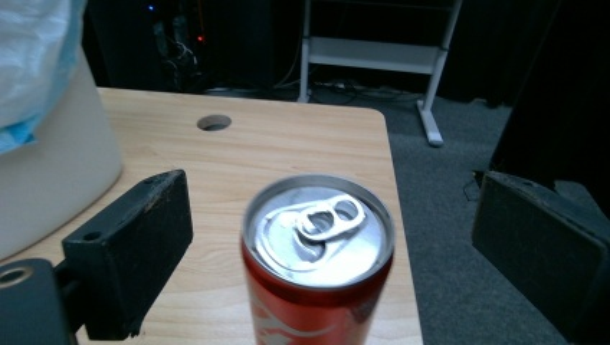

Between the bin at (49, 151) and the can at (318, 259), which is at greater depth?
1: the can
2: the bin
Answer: 2
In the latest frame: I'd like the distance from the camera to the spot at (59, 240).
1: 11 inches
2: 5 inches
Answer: 1
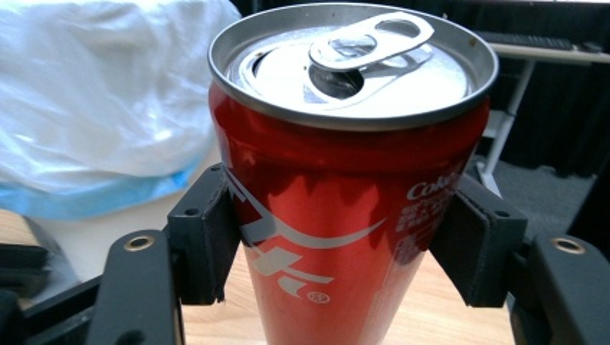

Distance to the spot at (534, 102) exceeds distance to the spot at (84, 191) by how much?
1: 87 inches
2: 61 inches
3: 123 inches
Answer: 2
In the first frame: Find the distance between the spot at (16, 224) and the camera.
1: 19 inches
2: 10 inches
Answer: 2
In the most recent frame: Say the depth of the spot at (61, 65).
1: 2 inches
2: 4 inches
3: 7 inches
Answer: 3
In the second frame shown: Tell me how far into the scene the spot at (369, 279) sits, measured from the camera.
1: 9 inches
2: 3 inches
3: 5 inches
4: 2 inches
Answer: 2
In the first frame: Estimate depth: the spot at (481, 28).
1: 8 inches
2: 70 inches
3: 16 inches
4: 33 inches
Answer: 2
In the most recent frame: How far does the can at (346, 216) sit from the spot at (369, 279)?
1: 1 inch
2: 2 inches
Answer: 1
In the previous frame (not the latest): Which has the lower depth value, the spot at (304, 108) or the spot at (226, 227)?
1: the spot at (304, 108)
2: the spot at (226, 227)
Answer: 2
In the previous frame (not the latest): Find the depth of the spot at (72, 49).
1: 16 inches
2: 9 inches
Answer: 2
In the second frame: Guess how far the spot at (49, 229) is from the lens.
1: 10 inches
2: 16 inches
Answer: 1
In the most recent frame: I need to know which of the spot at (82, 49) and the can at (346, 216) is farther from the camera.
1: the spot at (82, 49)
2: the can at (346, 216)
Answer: 1
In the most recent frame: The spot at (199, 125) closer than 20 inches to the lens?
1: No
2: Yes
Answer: 2
